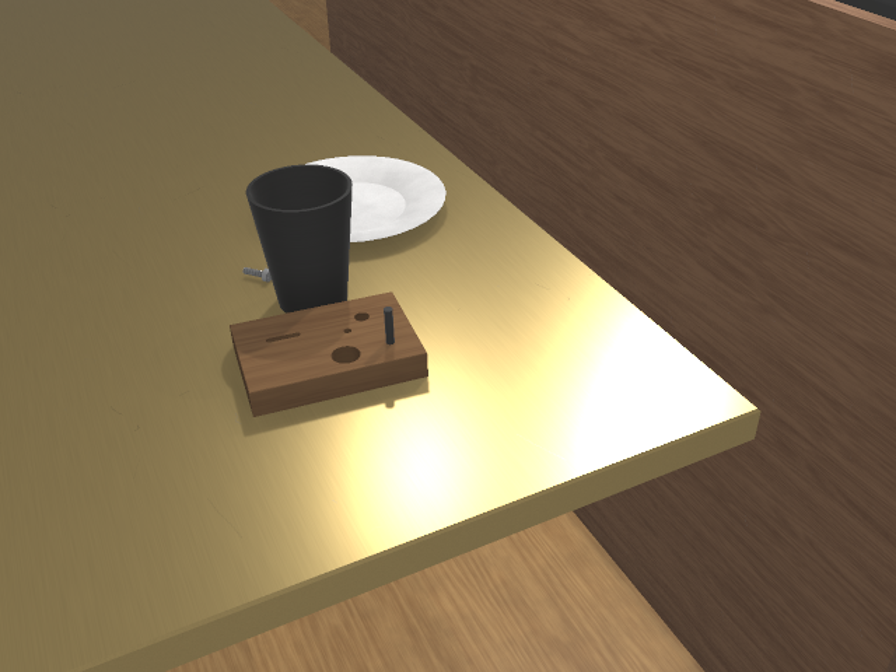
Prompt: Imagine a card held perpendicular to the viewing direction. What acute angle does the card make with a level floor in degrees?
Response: 54

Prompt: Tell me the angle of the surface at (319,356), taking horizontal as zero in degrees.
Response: 0

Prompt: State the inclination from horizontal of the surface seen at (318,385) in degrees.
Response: 89

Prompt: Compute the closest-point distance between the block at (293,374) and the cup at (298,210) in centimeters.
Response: 1.4

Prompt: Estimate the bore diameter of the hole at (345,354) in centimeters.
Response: 2.1

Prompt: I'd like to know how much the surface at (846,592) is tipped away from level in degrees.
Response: 90

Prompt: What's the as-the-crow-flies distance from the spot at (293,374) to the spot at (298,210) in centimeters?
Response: 12.3

